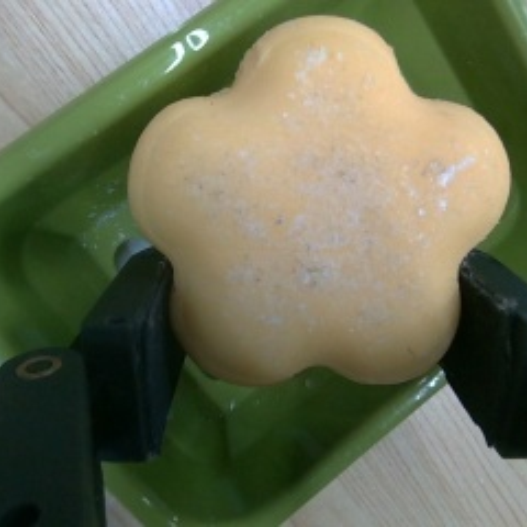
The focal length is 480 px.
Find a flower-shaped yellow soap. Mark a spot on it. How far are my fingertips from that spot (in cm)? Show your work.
Where the fingertips would meet: at (318, 291), depth ≈ 11.2 cm
Flower-shaped yellow soap: at (321, 181), depth ≈ 6.1 cm
Ahead = object depth − fingertip depth = 6.1 − 11.2 = -5.1 cm
Right of the fingertips ≈ -0.4 cm
Down from the fingertips ≈ -1.7 cm
Total distance = √(ahead² + right² + down²) = √((-5.1)² + (-0.4)² + (-1.7)²) = 5.4 cm
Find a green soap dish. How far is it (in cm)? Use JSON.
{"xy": [262, 435], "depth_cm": 10.7}
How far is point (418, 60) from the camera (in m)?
0.104
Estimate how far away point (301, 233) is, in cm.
6.1
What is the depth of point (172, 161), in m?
0.062
